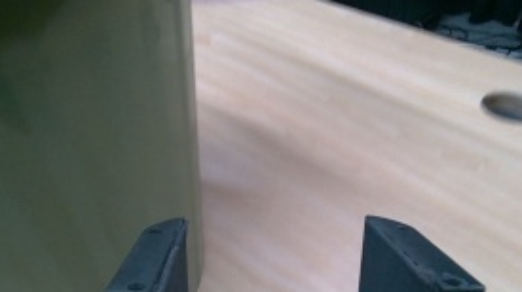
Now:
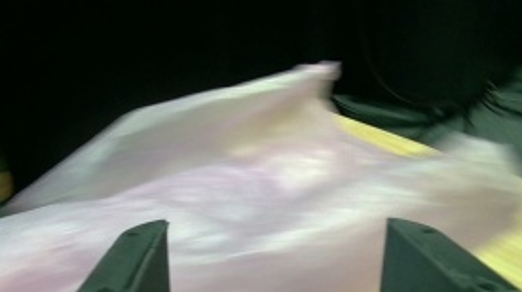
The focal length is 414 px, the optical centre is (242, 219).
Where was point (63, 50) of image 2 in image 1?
out of view
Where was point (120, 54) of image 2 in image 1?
out of view
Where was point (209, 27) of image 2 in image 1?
out of view
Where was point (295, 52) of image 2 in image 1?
out of view
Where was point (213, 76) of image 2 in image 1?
out of view
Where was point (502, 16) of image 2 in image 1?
out of view
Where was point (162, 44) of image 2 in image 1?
out of view
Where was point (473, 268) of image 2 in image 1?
on the gripper
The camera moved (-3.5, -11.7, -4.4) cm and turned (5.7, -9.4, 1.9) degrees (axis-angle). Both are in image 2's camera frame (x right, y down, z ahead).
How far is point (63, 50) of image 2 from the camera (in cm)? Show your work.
Same point in image 1: out of view, so can't triangulate
Depth by eye ≈ 114.1 cm
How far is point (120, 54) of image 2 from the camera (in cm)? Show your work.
Same point in image 1: out of view, so can't triangulate
Depth by eye ≈ 125.8 cm
